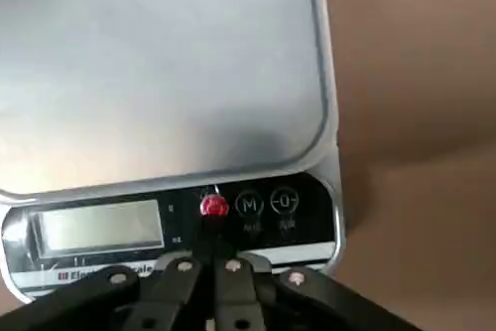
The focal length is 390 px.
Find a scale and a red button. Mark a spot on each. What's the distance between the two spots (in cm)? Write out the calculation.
Scale: pixel (128, 38), depth ~ 13.8 cm
Red button: pixel (214, 205), depth ~ 16.1 cm
Gap across the image ~ 7.2 cm
Depth gap = 16.1 - 13.8 = 2.3 cm
Straight-line distance = sqrt(gap across the image**2 + depth gap**2) = sqrt(7.2**2 + 2.3**2) = 7.6 cm
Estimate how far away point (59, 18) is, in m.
0.137
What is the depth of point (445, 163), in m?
0.178
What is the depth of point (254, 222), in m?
0.161
